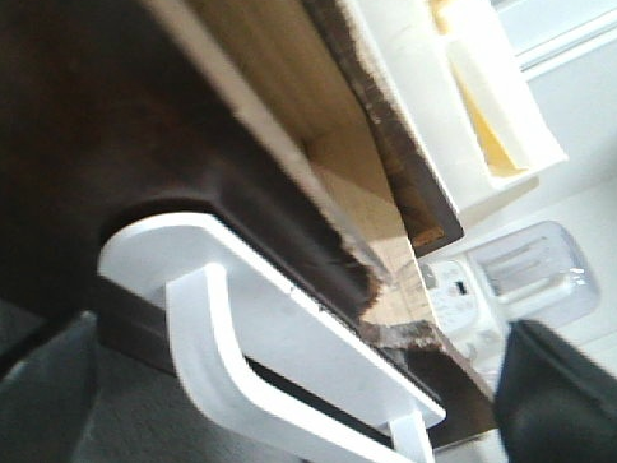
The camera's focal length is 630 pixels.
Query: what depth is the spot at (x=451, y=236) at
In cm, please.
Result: 41.9 cm
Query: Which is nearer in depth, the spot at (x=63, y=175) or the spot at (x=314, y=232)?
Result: the spot at (x=63, y=175)
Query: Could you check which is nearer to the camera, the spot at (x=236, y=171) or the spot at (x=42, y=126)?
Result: the spot at (x=42, y=126)
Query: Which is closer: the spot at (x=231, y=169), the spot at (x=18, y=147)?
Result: the spot at (x=18, y=147)
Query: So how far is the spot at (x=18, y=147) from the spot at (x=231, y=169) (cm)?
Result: 4.4 cm
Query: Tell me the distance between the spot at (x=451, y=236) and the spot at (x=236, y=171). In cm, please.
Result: 29.8 cm
